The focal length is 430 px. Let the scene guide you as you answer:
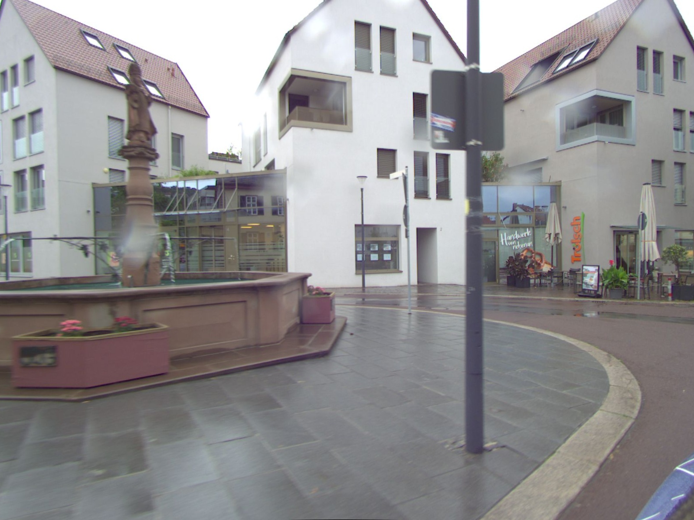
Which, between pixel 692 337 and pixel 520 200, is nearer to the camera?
pixel 692 337

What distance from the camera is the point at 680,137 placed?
24.9 metres

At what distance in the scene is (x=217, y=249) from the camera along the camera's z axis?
21.9 meters

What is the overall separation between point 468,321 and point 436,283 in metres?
12.8

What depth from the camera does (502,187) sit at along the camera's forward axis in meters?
23.4

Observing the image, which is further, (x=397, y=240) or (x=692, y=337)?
(x=397, y=240)

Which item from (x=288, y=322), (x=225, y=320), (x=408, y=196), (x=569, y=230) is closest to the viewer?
(x=225, y=320)

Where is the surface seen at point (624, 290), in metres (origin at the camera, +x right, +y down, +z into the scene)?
(9.86, 1.05, 15.37)

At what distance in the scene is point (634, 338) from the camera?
25.9 feet

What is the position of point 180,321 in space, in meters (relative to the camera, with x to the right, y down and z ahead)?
(-2.18, 0.78, 5.64)

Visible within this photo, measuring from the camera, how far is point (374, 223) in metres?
21.1

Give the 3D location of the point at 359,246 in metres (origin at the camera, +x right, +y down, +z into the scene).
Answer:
(0.60, -0.64, 21.12)

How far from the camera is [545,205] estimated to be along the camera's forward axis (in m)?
23.5

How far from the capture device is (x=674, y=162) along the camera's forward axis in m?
23.9

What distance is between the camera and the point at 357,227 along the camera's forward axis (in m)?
21.0

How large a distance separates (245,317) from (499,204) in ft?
65.6

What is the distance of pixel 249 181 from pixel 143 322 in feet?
53.6

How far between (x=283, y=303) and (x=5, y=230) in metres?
21.6

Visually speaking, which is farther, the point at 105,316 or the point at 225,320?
the point at 225,320

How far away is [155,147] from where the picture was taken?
26.0 ft

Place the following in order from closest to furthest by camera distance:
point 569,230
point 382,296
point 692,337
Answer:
point 692,337, point 382,296, point 569,230

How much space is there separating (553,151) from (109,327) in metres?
24.9

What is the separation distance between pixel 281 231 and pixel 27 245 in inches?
626
